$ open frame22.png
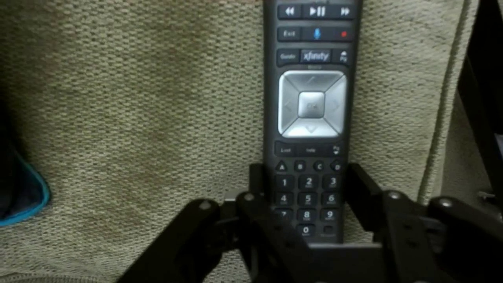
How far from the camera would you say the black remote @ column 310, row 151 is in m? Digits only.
0.15
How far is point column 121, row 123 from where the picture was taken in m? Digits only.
0.17
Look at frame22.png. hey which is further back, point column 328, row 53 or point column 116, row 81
point column 116, row 81
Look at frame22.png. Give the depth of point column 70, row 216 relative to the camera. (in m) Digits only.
0.19
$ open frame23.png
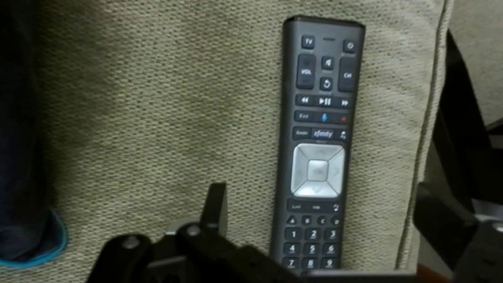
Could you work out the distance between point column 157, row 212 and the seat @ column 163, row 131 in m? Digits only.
0.05
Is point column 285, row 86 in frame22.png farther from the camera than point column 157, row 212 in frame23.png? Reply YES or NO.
NO
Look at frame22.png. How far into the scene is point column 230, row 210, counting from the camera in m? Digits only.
0.12
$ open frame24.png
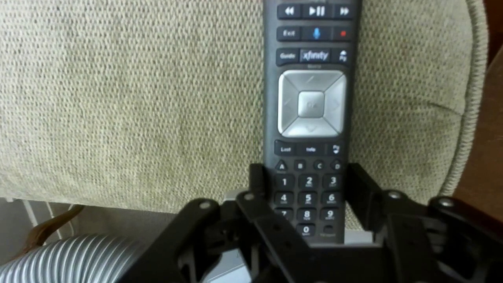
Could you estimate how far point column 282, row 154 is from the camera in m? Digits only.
0.16
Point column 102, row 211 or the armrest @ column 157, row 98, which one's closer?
armrest @ column 157, row 98
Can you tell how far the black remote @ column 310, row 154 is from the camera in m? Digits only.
0.16
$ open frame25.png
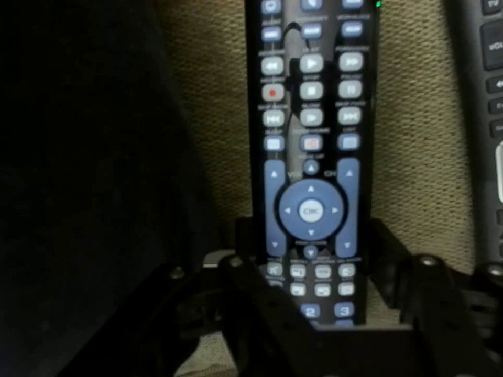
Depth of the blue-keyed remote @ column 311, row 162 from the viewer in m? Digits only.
0.14
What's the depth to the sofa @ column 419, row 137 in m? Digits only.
0.21
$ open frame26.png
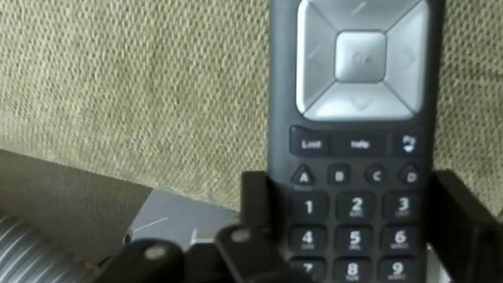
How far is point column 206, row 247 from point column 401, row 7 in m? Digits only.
0.08
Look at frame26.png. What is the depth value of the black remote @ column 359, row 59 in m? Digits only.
0.15
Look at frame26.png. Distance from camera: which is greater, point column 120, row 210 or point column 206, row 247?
point column 120, row 210
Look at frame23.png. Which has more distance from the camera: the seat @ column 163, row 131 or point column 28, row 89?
seat @ column 163, row 131
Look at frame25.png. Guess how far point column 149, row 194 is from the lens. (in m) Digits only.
0.14
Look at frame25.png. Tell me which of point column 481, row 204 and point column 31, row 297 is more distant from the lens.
point column 481, row 204
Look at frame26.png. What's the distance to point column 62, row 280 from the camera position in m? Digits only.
0.58
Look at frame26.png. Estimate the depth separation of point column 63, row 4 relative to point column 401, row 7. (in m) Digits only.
0.11
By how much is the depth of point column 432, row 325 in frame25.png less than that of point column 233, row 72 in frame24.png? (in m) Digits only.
0.08
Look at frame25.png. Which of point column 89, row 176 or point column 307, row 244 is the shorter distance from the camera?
point column 89, row 176
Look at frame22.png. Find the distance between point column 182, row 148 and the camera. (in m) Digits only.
0.17
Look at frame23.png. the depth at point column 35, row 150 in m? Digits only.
0.20
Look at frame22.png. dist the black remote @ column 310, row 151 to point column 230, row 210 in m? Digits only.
0.05
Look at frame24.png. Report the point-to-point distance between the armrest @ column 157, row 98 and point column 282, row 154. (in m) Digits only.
0.09
